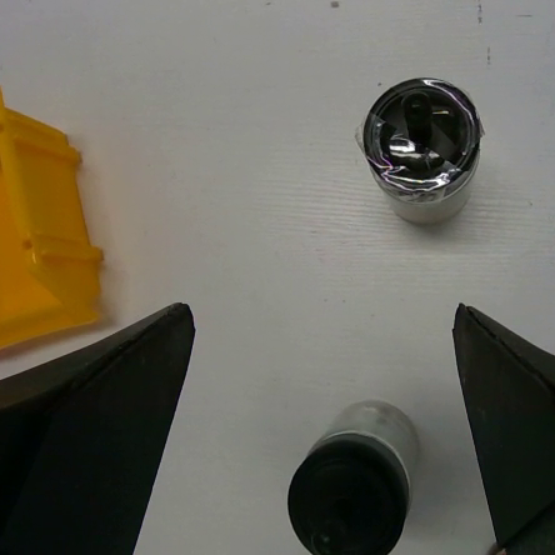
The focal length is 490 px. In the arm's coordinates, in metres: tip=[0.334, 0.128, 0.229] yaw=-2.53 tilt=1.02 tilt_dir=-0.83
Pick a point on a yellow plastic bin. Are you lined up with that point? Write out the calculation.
Yellow plastic bin: pixel (19, 168)
Where the gripper would land if it went straight down: (395, 318)
Gap right in the picture ~ -0.258 m
Gap up in the picture ~ 0.105 m
Picture right, in the arm's axes = (cos(yaw), sin(yaw)) = (cos(-2.53), sin(-2.53)) = (-0.819, -0.574)
Picture up, in the arm's axes = (-sin(yaw), cos(yaw)) = (0.574, -0.819)
Move = gap right * picture right + gap up * picture up = -0.258 * (-0.819, -0.574) + 0.105 * (0.574, -0.819) = (0.272, 0.062) m
Goal = tip + move = (0.334, 0.128) + (0.272, 0.062) = (0.606, 0.190) m
Distance to move = sqrt(0.272**2 + 0.062**2) = 0.279 m
Lined up (within 0.02 m)? 0.279 >= 0.02, so no
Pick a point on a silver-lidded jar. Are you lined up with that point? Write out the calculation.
Silver-lidded jar: pixel (421, 130)
Where the gripper would land if it went straight down: (395, 318)
Gap right in the picture ~ 0.027 m
Gap up in the picture ~ 0.090 m
Picture right, in the arm's axes = (cos(yaw), sin(yaw)) = (cos(-2.53), sin(-2.53)) = (-0.819, -0.574)
Picture up, in the arm's axes = (-sin(yaw), cos(yaw)) = (0.574, -0.819)
Move = gap right * picture right + gap up * picture up = 0.027 * (-0.819, -0.574) + 0.090 * (0.574, -0.819) = (0.030, -0.089) m
Goal = tip + move = (0.334, 0.128) + (0.030, -0.089) = (0.364, 0.039) m
Distance to move = sqrt(0.030**2 + (-0.089)**2) = 0.094 m
Lined up (within 0.02 m)? 0.094 >= 0.02, so no
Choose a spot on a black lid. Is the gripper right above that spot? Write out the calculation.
Black lid: pixel (346, 501)
Where the gripper would land if it went straight down: (395, 318)
Gap right in the picture ~ -0.014 m
Gap up in the picture ~ -0.091 m
Picture right, in the arm's axes = (cos(yaw), sin(yaw)) = (cos(-2.53), sin(-2.53)) = (-0.819, -0.574)
Picture up, in the arm's axes = (-sin(yaw), cos(yaw)) = (0.574, -0.819)
Move = gap right * picture right + gap up * picture up = -0.014 * (-0.819, -0.574) + (-0.091) * (0.574, -0.819) = (-0.041, 0.083) m
Goal = tip + move = (0.334, 0.128) + (-0.041, 0.083) = (0.293, 0.211) m
Distance to move = sqrt((-0.041)**2 + 0.083**2) = 0.093 m
Lined up (within 0.02 m)? 0.093 >= 0.02, so no
